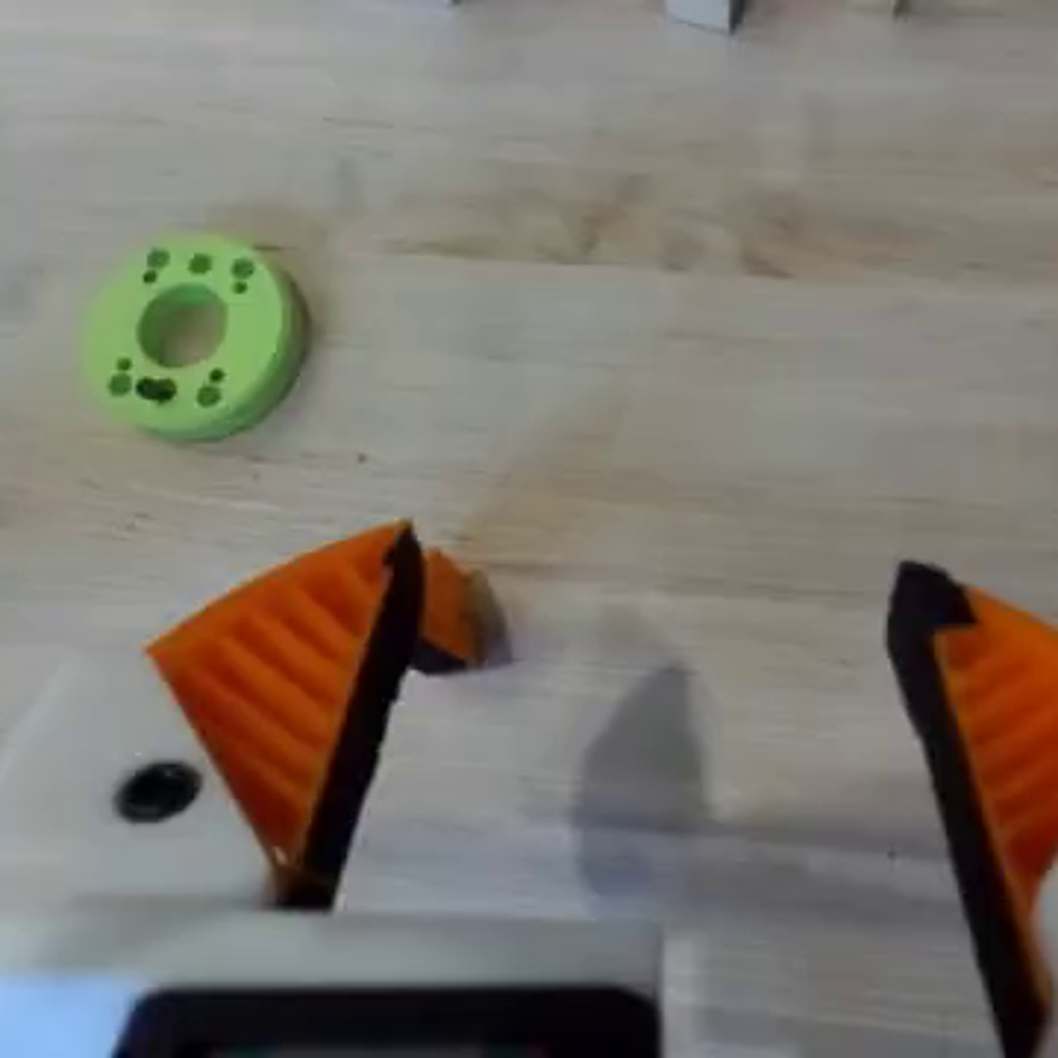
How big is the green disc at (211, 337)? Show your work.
Real span ≈ 9.1 cm
Edges: (83, 337), (301, 337)
Span in pixels = 301 - 83 = 218 px
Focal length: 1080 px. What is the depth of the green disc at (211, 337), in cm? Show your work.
Distance from the camera = focal length × real span / span in pixels = 1080 × 9.1 / 218 = 45.1 cm
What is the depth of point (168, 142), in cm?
48.9
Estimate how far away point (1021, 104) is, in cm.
46.1
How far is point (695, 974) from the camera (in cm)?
37.9
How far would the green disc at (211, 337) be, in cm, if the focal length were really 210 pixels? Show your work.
Distance from the camera = focal length × real span / span in pixels = 210 × 9.1 / 218 = 8.8 cm
